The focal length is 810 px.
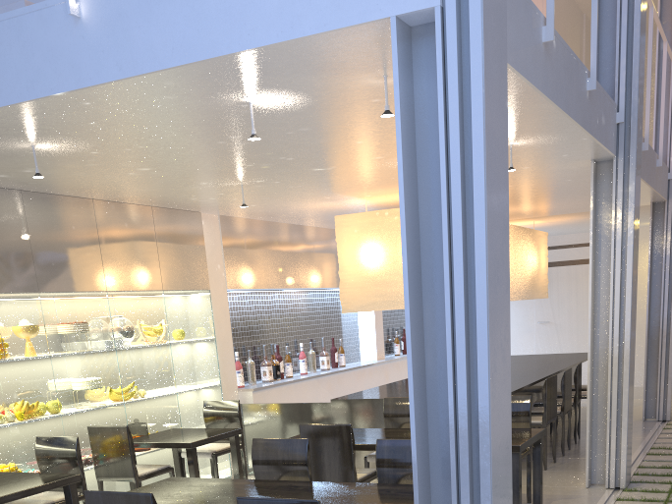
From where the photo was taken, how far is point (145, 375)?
11.5 ft

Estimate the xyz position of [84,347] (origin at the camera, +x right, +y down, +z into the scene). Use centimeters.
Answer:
(-96, 35, 321)

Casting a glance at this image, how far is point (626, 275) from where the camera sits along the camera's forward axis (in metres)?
3.19

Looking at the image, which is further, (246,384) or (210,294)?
(246,384)

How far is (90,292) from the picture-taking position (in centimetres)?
330

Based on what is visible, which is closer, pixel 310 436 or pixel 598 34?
pixel 310 436

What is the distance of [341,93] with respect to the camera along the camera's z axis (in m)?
2.08

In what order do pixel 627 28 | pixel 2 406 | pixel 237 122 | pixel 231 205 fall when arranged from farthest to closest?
1. pixel 231 205
2. pixel 627 28
3. pixel 2 406
4. pixel 237 122

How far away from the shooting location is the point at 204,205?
3.81 m

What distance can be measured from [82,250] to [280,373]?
4.94ft

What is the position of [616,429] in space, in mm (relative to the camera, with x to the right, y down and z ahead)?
(1109, 657, 3148)

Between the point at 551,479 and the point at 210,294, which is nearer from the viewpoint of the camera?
the point at 551,479

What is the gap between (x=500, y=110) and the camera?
1604mm

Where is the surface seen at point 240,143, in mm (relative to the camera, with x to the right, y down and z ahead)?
(-267, -277, 2559)

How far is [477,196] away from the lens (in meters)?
1.51

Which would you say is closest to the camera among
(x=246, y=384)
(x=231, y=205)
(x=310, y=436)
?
(x=310, y=436)

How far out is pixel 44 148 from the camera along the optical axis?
2454 mm

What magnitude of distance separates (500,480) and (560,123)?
1328mm

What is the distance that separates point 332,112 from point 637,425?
10.7ft

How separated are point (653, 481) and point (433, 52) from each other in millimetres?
2272

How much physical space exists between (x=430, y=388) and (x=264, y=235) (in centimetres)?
296

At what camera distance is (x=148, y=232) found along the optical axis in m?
3.66

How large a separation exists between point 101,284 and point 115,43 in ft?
5.42
